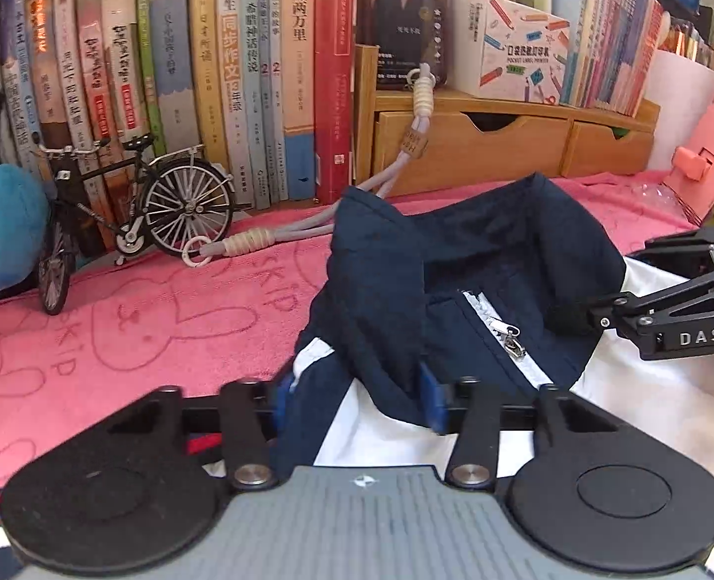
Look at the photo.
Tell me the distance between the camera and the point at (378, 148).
About 25.5 cm.
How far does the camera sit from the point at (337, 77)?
I'd estimate 21.6 cm.
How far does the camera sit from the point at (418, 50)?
Roughly 24.6 cm.
